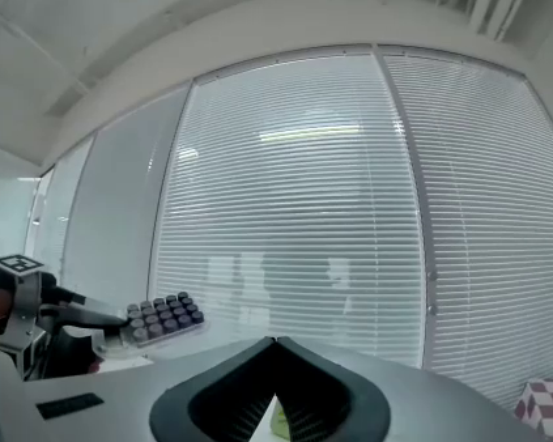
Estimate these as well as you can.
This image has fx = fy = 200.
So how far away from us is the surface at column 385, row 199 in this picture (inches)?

22.8

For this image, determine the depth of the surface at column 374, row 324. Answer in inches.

19.5

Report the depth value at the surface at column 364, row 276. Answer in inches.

21.3

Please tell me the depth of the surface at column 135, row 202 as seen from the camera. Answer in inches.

34.2

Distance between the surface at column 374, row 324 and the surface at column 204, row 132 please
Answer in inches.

39.6

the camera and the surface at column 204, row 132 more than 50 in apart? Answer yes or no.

no

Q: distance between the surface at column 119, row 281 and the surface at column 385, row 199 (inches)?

46.4

